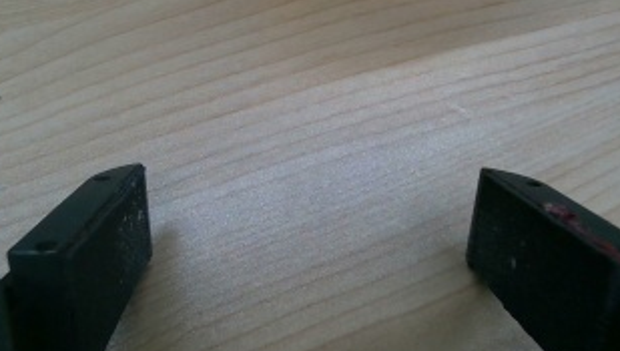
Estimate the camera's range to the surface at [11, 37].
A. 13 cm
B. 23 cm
A
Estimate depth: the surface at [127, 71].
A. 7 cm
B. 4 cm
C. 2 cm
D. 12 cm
D
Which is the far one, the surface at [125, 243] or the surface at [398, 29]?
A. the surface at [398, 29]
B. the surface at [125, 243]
A
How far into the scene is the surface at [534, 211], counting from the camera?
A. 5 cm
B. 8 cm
B
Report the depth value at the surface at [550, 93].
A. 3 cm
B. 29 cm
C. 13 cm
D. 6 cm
C
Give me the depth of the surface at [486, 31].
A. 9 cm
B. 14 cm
B
